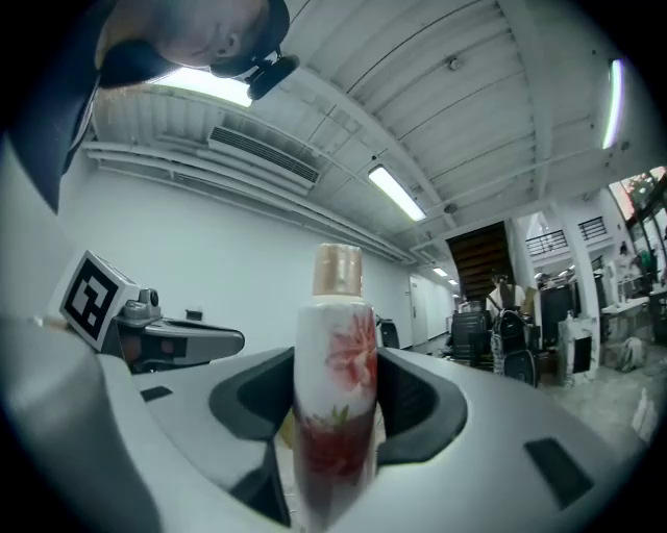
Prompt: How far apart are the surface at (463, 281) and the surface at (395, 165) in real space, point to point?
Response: 352 centimeters.

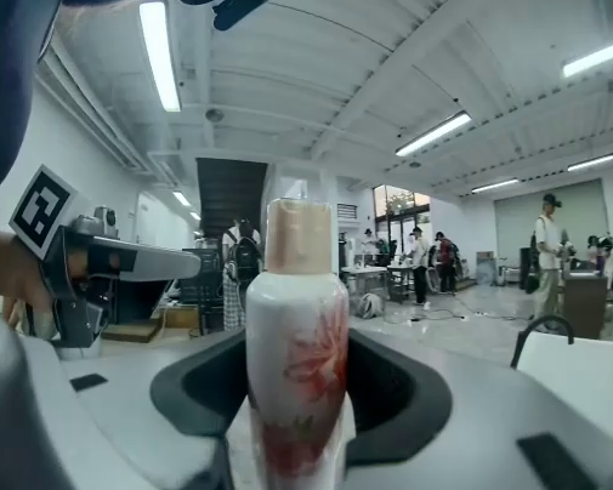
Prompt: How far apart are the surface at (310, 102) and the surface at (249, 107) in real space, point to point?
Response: 79 centimeters.

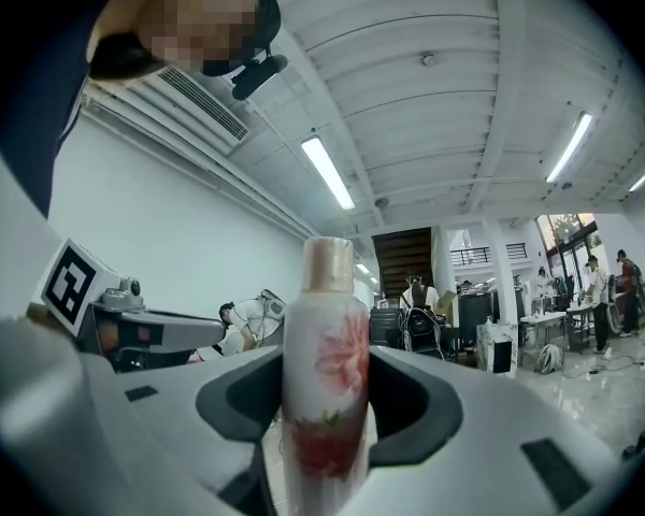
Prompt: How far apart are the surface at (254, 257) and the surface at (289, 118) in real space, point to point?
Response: 191 centimeters.

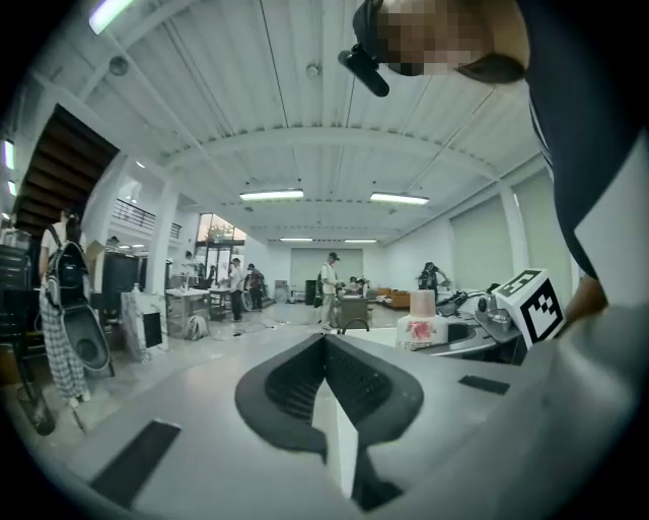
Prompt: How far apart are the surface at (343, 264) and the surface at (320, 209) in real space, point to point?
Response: 242 centimeters.

